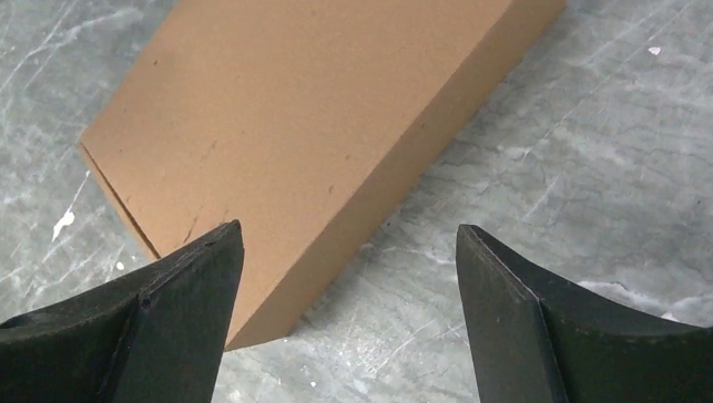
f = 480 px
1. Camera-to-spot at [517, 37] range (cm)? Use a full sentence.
The range from the camera to the spot at [517, 37] is 23.9 centimeters.
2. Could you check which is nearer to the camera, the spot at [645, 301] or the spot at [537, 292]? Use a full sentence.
Of the spot at [645, 301] and the spot at [537, 292], the lower depth value goes to the spot at [537, 292].
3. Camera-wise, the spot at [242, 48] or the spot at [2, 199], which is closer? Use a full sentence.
Measured from the camera, the closer of the spot at [242, 48] and the spot at [2, 199] is the spot at [242, 48].
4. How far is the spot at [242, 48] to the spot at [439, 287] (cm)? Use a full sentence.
The 3D distance between the spot at [242, 48] and the spot at [439, 287] comes to 17.6 centimeters.
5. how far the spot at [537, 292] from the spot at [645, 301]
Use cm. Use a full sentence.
A string stretched from the spot at [537, 292] to the spot at [645, 301] would measure 17.7 centimeters.
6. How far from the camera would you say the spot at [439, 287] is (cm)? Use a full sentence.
The spot at [439, 287] appears at a camera distance of 27.2 centimeters.
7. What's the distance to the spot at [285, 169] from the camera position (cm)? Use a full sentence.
The camera sees the spot at [285, 169] at a depth of 25.0 centimeters.
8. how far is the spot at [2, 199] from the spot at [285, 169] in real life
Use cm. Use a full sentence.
A straight line from the spot at [285, 169] to the spot at [2, 199] would be 36.8 centimeters long.
